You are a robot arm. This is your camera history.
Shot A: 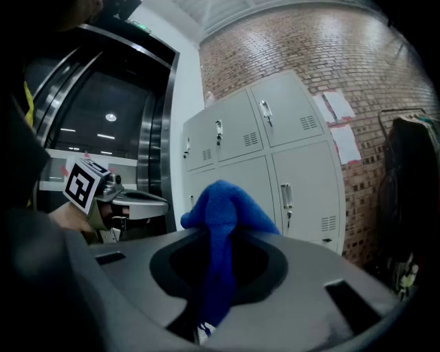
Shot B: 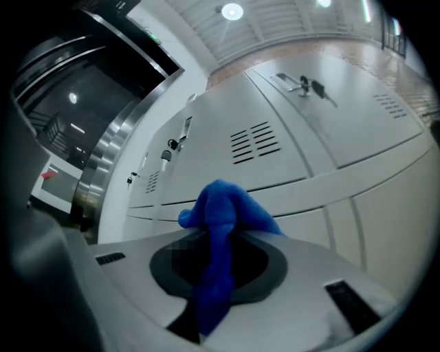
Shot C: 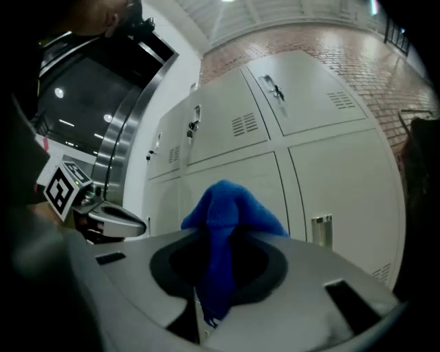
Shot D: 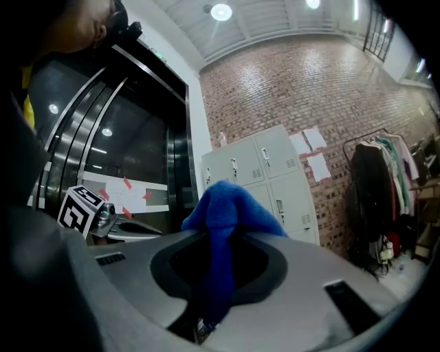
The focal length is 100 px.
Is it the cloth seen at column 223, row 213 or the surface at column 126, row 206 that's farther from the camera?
The surface at column 126, row 206
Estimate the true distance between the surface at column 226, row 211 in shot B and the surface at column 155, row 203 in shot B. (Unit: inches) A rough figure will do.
Around 8 in
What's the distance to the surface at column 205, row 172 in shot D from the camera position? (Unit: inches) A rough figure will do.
Around 44 in
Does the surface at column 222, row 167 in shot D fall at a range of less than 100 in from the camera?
Yep
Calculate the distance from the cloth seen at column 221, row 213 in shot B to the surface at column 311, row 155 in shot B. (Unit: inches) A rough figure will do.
Around 5 in
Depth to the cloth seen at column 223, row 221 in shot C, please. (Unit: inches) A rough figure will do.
Around 4 in
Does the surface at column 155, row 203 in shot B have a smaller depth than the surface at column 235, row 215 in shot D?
Nope
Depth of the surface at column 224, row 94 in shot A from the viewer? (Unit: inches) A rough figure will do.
Around 44 in
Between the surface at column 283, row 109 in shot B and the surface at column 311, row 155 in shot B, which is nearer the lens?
The surface at column 311, row 155 in shot B
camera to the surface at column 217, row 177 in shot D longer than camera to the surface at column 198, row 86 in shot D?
Nope
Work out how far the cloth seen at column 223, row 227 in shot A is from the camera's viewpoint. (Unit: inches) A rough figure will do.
Around 4 in
